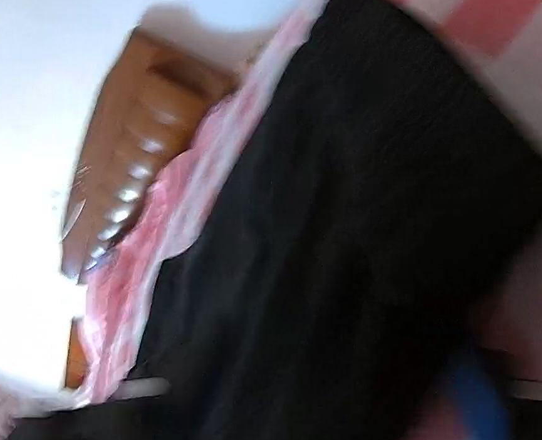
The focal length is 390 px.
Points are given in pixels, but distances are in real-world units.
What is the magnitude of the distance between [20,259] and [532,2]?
317.5 centimetres

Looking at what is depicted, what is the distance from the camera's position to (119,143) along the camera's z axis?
189.4cm

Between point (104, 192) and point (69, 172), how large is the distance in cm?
30.1

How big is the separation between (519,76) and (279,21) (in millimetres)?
1812

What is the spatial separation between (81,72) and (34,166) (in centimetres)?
70.9

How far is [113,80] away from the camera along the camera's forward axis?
1736 mm

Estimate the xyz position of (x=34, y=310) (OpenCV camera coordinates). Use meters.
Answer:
(-2.095, 0.766, 2.860)

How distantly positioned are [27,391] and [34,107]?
12.146 ft

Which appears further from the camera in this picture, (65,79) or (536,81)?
(65,79)

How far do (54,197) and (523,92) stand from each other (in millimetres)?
2573

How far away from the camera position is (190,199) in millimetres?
669

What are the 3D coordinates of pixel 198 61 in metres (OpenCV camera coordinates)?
(-0.372, -0.759, 1.748)

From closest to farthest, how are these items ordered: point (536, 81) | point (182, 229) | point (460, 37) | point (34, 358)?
point (536, 81) → point (460, 37) → point (182, 229) → point (34, 358)

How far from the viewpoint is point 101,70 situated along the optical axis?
1777 millimetres

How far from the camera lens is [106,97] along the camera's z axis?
178.5cm

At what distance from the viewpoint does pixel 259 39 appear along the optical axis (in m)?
1.755

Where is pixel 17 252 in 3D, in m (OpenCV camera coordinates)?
(-1.942, 0.239, 2.476)

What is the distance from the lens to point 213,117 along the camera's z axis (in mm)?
1647

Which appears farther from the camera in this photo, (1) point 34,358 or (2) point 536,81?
(1) point 34,358

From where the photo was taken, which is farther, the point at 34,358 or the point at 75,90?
the point at 34,358

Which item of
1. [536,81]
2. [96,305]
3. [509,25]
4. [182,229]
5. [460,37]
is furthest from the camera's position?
[96,305]

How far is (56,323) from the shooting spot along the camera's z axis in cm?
295.0

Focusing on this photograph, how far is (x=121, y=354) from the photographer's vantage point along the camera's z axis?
3.027 feet
